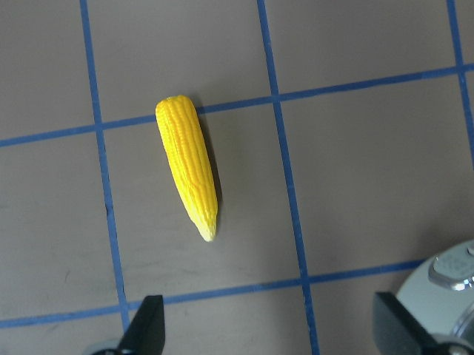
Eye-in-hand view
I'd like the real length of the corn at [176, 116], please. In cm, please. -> 18.5 cm end to end.
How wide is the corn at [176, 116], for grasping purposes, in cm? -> 4.7 cm
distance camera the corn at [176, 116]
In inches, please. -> Somewhere near 16.2 in.
